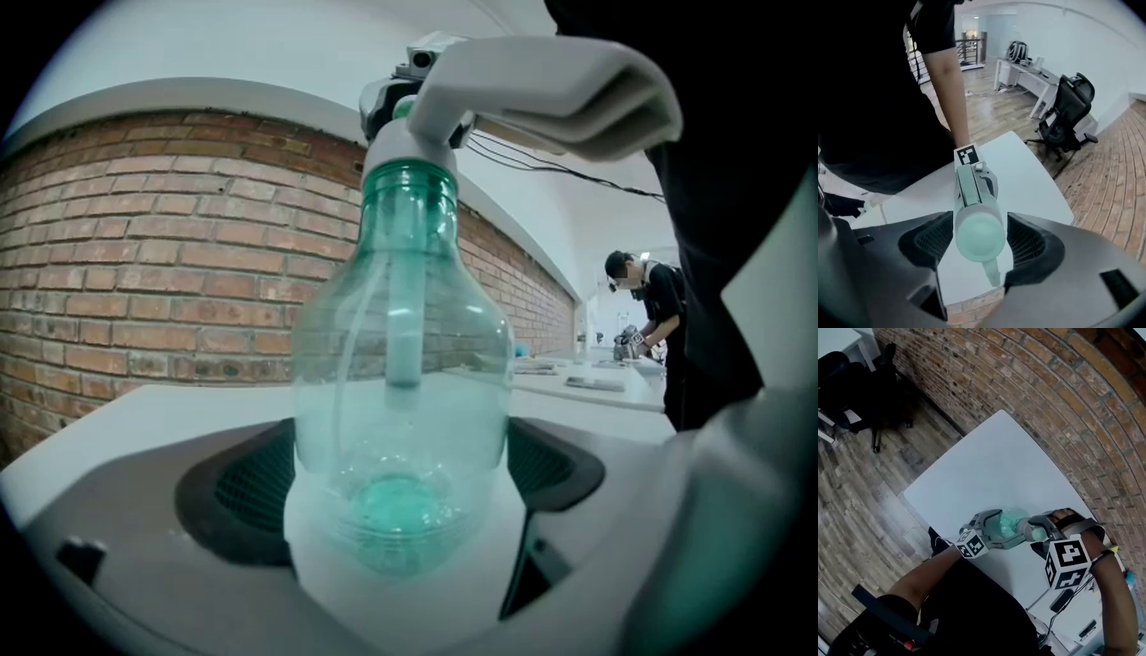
[request] The spray bottle near x=403, y=373: more than 20 cm from the lens or not? (yes/no)
[reply] No
[request] How far into the scene is point x=495, y=492, counting from the camera in cm? Roughly is fine.
[reply] 13 cm
[request] Which is closer to the camera if you compare point x=277, y=184 and point x=571, y=280?
[reply] Point x=277, y=184
